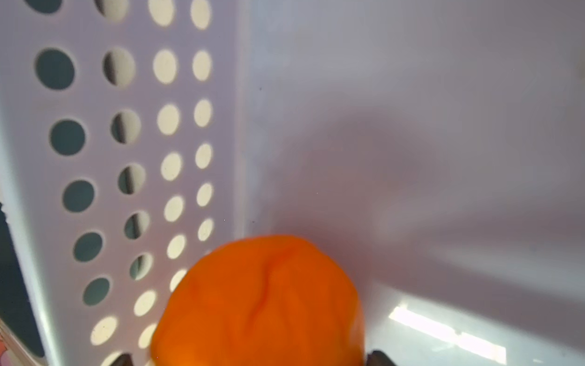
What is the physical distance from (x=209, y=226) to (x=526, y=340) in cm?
10.8

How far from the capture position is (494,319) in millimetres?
101

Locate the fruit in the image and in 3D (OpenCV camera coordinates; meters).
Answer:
[257, 348], at (-0.009, 0.038, 0.076)

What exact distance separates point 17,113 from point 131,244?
0.155 ft

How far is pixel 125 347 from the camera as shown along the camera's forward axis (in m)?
0.103

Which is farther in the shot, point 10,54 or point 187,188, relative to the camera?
point 187,188

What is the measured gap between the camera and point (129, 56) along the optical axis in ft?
0.270

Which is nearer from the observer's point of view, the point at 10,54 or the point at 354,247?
the point at 10,54

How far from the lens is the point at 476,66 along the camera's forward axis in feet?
0.284

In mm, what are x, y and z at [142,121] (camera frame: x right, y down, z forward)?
(-46, -17, 90)

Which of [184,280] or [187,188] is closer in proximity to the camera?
[184,280]

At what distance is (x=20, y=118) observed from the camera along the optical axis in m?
0.064

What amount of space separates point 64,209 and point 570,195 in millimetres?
127

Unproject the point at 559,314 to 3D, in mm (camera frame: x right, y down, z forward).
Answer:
(70, 33, 93)

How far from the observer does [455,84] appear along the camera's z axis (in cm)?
8.9

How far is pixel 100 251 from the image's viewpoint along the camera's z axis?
0.285 ft

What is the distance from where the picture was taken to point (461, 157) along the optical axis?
0.094m
